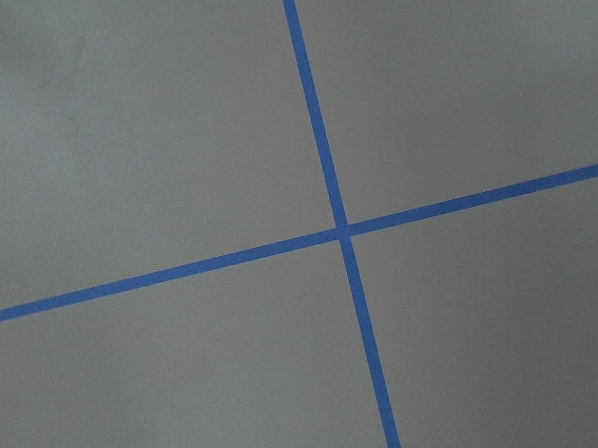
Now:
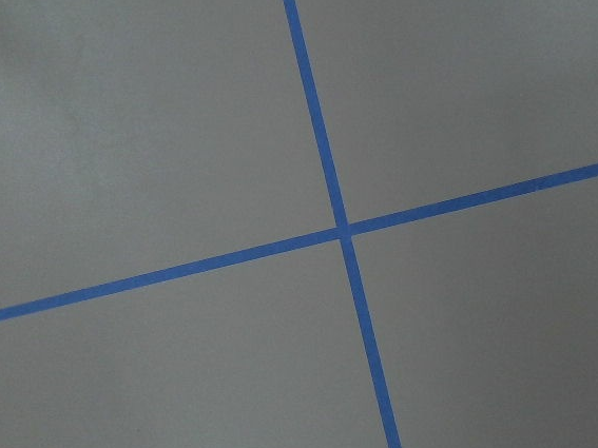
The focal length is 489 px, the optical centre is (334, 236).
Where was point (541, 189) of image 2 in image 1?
[541, 189]
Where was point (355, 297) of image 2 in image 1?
[355, 298]
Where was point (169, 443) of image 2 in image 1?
[168, 444]
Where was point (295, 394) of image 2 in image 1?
[295, 395]
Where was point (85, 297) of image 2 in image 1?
[85, 298]
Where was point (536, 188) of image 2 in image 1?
[536, 188]
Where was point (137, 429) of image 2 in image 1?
[136, 430]
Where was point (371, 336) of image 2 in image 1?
[371, 337]
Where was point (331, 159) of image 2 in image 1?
[331, 160]
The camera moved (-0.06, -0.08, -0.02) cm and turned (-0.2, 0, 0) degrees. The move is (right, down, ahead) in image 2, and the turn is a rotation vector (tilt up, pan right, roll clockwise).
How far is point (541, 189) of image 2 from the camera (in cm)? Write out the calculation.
Match in image 1: (541, 189)
Lens distortion: small
Without the rotation = (541, 189) rotated by (0.2, 0, 0) degrees = (541, 187)
Disparity in y = 187 − 189 = -2 px, too small to triangulate
Depth ≈ 39.9 cm
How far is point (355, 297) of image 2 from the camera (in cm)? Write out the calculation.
Match in image 1: (355, 298)
Lens distortion: small
Without the rotation = (355, 298) rotated by (0.2, 0, 0) degrees = (355, 296)
Disparity in y = 296 − 297 = -1 px, too small to triangulate
Depth ≈ 40.9 cm
